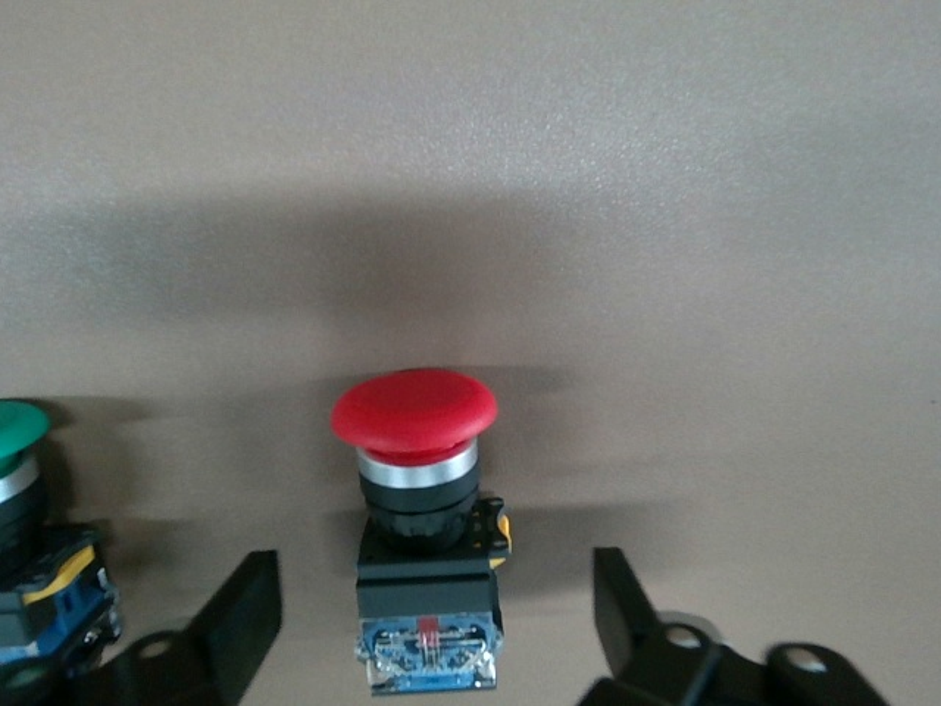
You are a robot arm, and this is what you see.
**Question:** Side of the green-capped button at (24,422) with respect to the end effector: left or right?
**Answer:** left

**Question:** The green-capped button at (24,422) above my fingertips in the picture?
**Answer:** yes

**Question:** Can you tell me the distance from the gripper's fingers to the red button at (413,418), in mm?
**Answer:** 54

